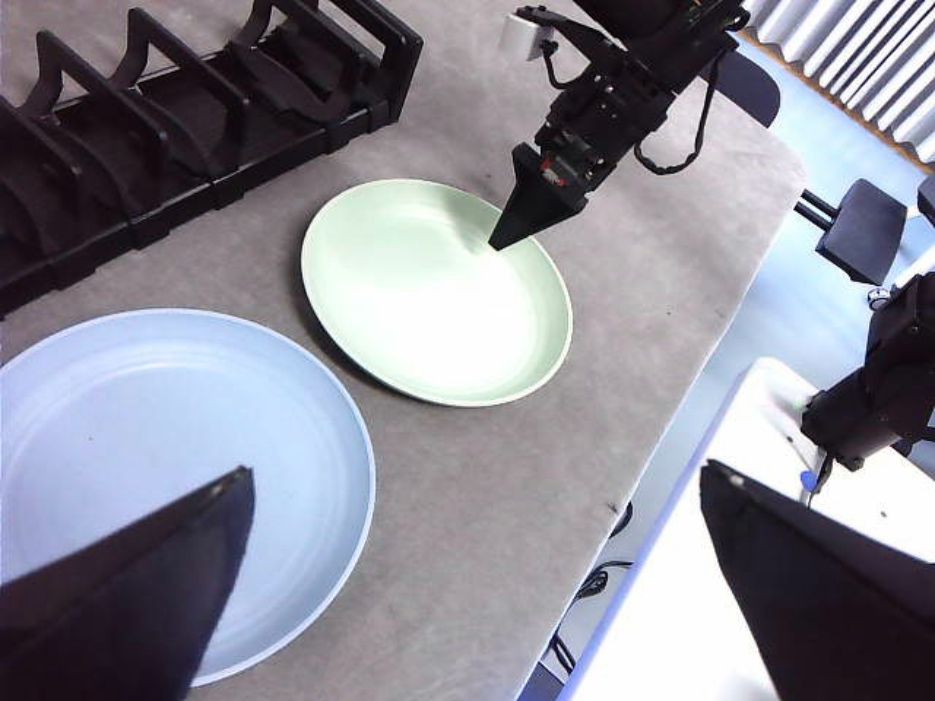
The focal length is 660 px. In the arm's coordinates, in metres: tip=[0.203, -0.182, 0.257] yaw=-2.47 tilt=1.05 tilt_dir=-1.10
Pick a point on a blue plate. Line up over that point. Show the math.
Blue plate: at (161, 468)
Spot straight below the gripper: below the image
Gap right in the image ≈ -0.096 m
Gap up in the image ≈ 0.107 m
Image right, in the arm's axes = (cos(yaw), sin(yaw)) = (cos(-2.47), sin(-2.47)) = (-0.783, -0.622)
Image up, in the arm's axes = (-sin(yaw), cos(yaw)) = (0.622, -0.783)
Move = gap right × image right + gap up × image up = -0.096 × (-0.783, -0.622) + 0.107 × (0.622, -0.783) = (0.142, -0.024) m
New position = tip + move = (0.203, -0.182) + (0.142, -0.024) = (0.345, -0.206) m
Length of the move = √(0.142² + (-0.024)²) = 0.144 m
Lined up before the move (within 0.02 m)? 0.144 ≥ 0.02, so no
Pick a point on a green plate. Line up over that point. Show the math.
Green plate: at (433, 292)
Spot straight below the gripper: below the image
Gap right in the image ≈ 0.045 m
Gap up in the image ≈ 0.272 m
Image right, in the arm's axes = (cos(yaw), sin(yaw)) = (cos(-2.47), sin(-2.47)) = (-0.783, -0.622)
Image up, in the arm's axes = (-sin(yaw), cos(yaw)) = (0.622, -0.783)
Move = gap right × image right + gap up × image up = 0.045 × (-0.783, -0.622) + 0.272 × (0.622, -0.783) = (0.134, -0.241) m
New position = tip + move = (0.203, -0.182) + (0.134, -0.241) = (0.337, -0.423) m
Length of the move = √(0.134² + (-0.241)²) = 0.276 m
Lined up before the move (within 0.02 m)? 0.276 ≥ 0.02, so no
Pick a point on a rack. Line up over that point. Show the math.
Rack: at (176, 117)
Spot straight below the gripper: below the image
Gap right in the image ≈ -0.154 m
Gap up in the image ≈ 0.364 m
Image right, in the arm's axes = (cos(yaw), sin(yaw)) = (cos(-2.47), sin(-2.47)) = (-0.783, -0.622)
Image up, in the arm's axes = (-sin(yaw), cos(yaw)) = (0.622, -0.783)
Move = gap right × image right + gap up × image up = -0.154 × (-0.783, -0.622) + 0.364 × (0.622, -0.783) = (0.347, -0.189) m
New position = tip + move = (0.203, -0.182) + (0.347, -0.189) = (0.550, -0.371) m
Length of the move = √(0.347² + (-0.189)²) = 0.395 m
Lined up before the move (within 0.02 m)? 0.395 ≥ 0.02, so no
